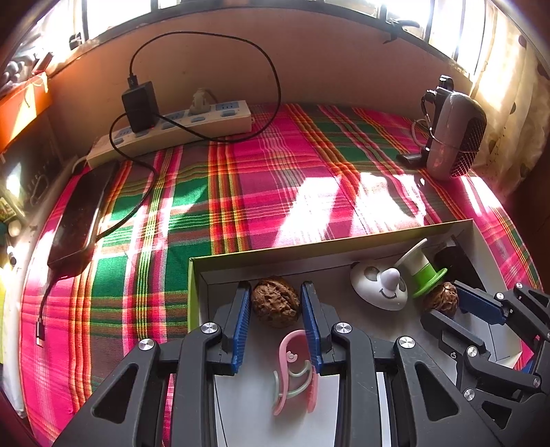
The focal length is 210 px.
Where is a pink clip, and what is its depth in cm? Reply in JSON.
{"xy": [283, 378], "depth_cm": 8.8}
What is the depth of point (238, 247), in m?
0.15
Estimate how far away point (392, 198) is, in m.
0.20
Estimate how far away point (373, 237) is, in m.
0.12
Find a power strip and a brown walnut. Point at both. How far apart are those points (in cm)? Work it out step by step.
Power strip: at (171, 127), depth ≈ 23.1 cm
Brown walnut: at (275, 304), depth ≈ 10.6 cm
Offset in the image plane ≈ 22.4 cm
Depth offset = 23.1 − 10.6 = 12.5 cm
Distance = √(offset in the image plane² + depth offset²) = √(22.4² + 12.5²) = 25.7 cm
